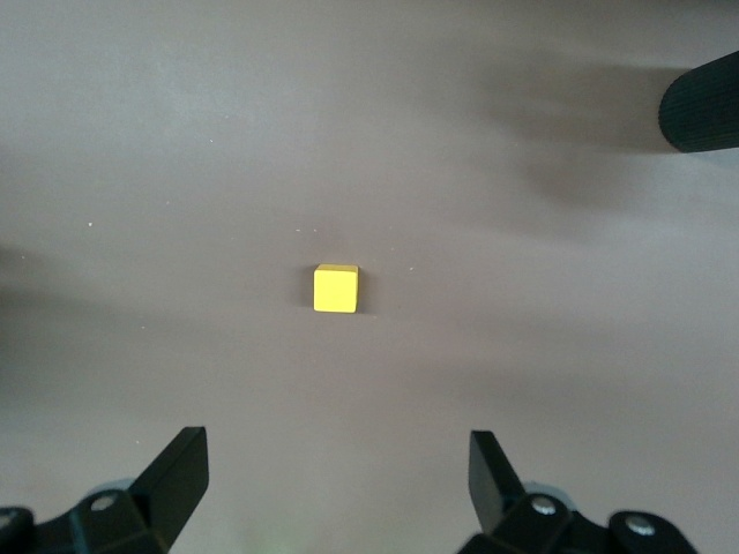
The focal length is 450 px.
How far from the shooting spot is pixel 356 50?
51.8cm

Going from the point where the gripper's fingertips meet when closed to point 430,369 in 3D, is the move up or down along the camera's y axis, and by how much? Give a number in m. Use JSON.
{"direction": "down", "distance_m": 0.061}

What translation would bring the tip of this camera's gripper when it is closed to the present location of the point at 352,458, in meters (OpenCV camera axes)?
(-0.016, 0.190, 0.454)

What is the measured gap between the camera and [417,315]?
578 mm

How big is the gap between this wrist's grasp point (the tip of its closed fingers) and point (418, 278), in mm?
415

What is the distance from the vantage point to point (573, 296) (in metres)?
0.570

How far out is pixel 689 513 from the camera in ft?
2.055

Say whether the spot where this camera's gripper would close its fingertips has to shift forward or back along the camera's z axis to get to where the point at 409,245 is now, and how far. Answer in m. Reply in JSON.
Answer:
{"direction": "forward", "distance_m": 0.397}

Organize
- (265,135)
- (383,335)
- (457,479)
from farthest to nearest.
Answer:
(457,479) → (383,335) → (265,135)

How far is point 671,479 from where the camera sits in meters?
0.617

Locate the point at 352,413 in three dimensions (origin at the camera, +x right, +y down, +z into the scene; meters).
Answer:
(-0.027, 0.183, 0.605)

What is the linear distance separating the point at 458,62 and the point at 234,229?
33.5cm

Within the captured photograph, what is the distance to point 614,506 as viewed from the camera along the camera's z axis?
2.055 feet

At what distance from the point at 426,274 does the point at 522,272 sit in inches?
4.78

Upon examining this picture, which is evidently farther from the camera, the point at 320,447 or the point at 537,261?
the point at 320,447

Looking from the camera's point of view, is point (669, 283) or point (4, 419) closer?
point (669, 283)

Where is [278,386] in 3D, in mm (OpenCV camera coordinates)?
(-126, 144, 599)

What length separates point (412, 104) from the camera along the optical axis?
52.8cm

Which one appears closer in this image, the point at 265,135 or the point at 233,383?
the point at 265,135

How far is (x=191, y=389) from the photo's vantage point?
0.602 metres

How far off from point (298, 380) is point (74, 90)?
0.449 m

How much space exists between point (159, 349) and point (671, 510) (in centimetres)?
74.4

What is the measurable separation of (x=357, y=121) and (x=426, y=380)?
0.341 m

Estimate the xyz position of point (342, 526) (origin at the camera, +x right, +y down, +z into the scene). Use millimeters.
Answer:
(-43, 358, 640)

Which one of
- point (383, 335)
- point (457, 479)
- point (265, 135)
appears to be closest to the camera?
point (265, 135)

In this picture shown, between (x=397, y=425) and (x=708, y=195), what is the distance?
48.8cm

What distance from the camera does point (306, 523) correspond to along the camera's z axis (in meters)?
0.640
